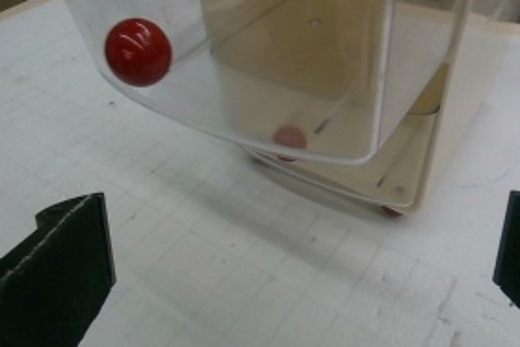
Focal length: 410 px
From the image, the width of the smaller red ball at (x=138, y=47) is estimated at 0.017 m.
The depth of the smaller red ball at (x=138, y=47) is 0.101 m.
